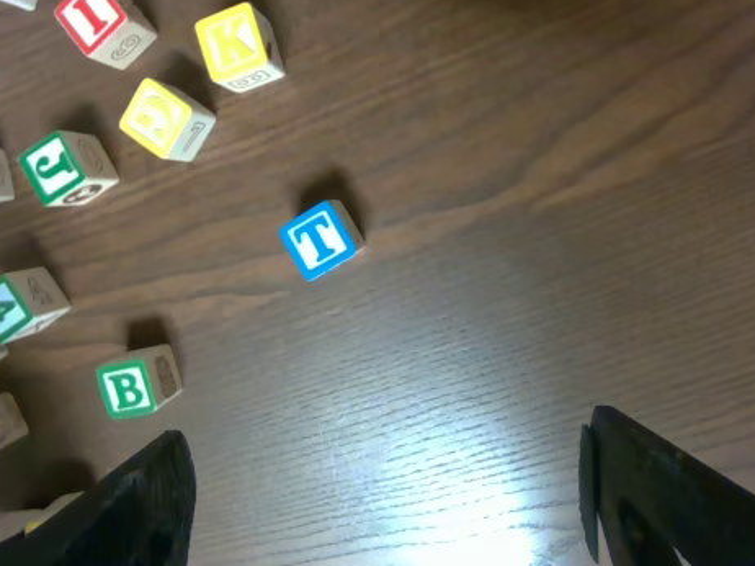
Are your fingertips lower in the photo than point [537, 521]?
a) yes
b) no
b
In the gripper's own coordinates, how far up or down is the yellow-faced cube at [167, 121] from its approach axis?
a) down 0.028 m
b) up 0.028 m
b
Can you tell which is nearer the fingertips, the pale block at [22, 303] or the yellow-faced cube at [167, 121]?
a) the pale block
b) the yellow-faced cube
b
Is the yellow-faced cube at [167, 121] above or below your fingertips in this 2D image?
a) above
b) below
a
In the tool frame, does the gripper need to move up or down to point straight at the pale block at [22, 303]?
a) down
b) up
a
